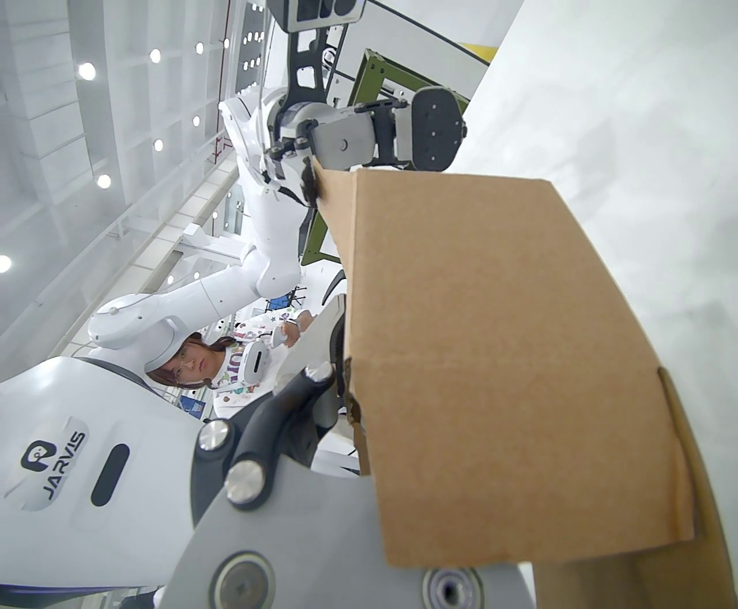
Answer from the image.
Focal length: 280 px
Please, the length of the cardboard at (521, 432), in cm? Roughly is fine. Maybe 11 centimetres.
